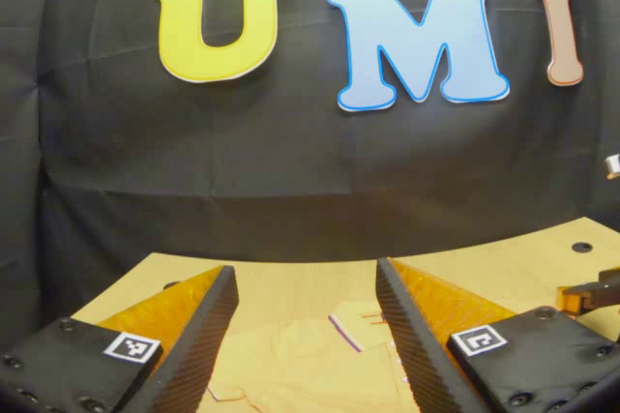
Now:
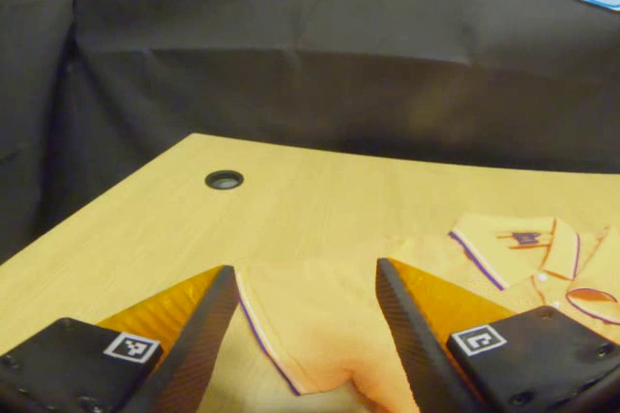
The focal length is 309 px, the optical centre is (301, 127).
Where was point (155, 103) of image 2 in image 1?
[117, 230]
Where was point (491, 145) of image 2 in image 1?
[383, 246]
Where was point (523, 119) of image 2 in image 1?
[407, 222]
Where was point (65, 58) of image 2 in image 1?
[40, 187]
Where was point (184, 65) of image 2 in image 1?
[135, 203]
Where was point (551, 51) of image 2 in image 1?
[426, 161]
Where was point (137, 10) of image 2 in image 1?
[93, 155]
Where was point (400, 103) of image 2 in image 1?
[297, 226]
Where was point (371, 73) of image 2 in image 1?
[270, 206]
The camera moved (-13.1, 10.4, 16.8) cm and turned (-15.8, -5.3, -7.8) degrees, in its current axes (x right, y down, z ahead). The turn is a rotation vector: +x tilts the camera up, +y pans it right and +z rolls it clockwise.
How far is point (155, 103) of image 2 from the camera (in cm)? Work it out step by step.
Match in image 1: (117, 230)
Lens distortion: too large to triangulate
Depth by eye ≈ 60.6 cm
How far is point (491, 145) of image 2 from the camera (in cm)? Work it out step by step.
Match in image 1: (383, 246)
Lens distortion: too large to triangulate
Depth by eye ≈ 46.5 cm
